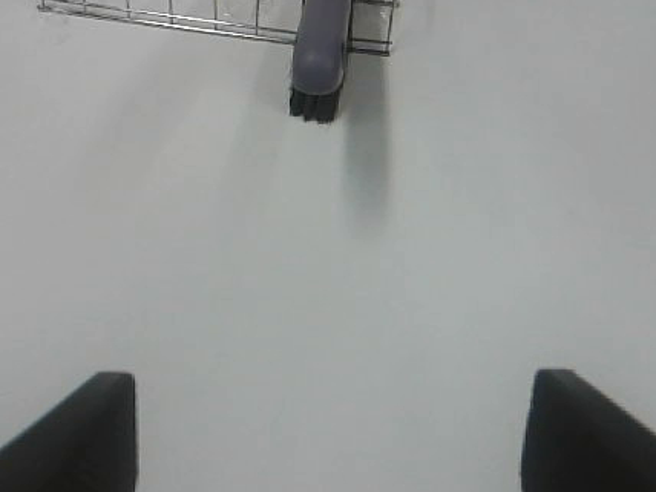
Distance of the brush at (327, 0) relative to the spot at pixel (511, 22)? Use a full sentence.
A string stretched from the spot at pixel (511, 22) to the brush at (327, 0) would measure 27.7 cm.
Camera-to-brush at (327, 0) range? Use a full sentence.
The distance from the camera to the brush at (327, 0) is 47.2 cm.
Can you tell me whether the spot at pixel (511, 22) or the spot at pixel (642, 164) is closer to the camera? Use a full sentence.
In this photo, of the spot at pixel (511, 22) and the spot at pixel (642, 164), the one closer to the camera is the spot at pixel (642, 164).
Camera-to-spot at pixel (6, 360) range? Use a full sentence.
The spot at pixel (6, 360) is at a depth of 41.5 cm.
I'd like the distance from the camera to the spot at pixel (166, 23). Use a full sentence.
The z-distance from the camera to the spot at pixel (166, 23) is 64.5 cm.
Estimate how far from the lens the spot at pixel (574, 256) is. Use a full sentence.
The spot at pixel (574, 256) has a depth from the camera of 49.9 cm.
